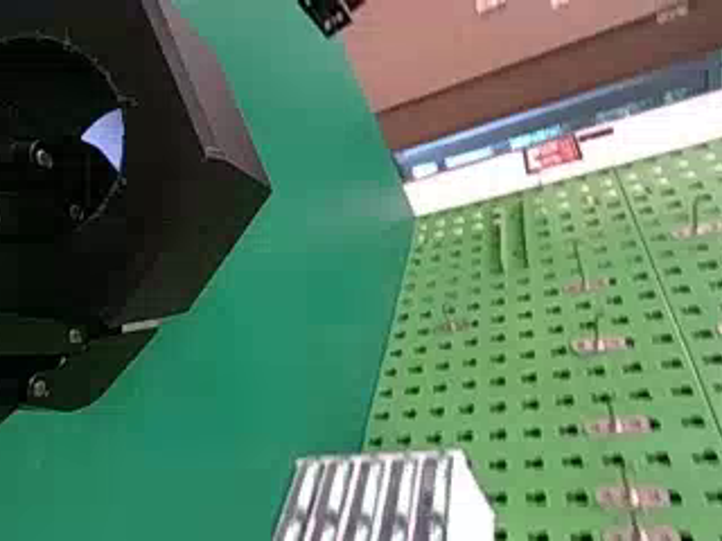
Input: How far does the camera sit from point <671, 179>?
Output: about 103 cm
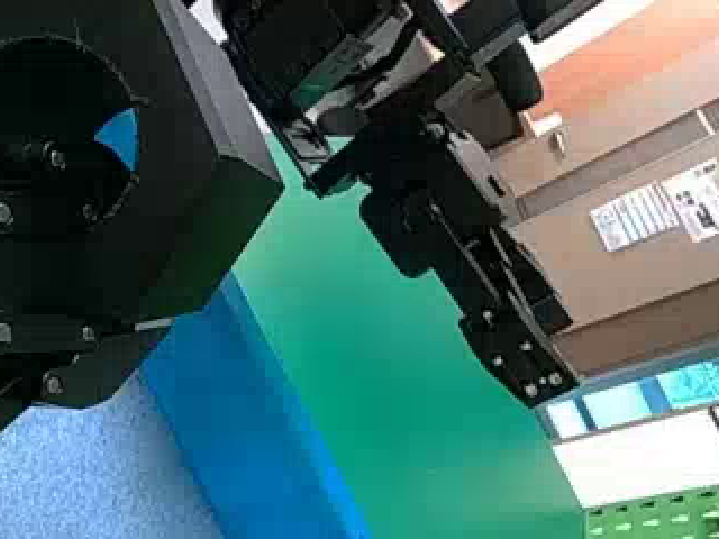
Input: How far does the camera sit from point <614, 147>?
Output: about 223 cm
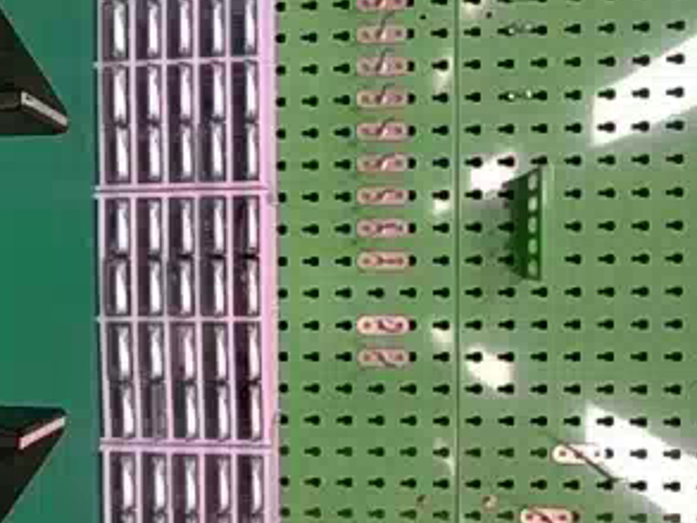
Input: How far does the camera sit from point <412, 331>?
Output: about 81 cm
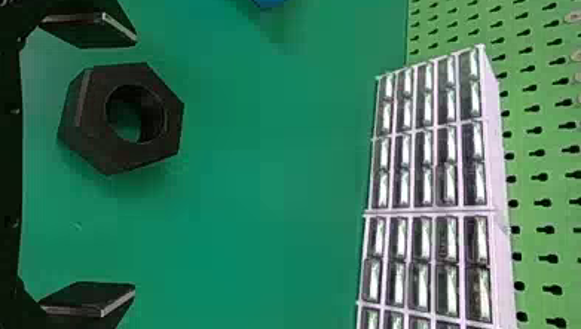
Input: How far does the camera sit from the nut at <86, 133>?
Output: about 24 cm
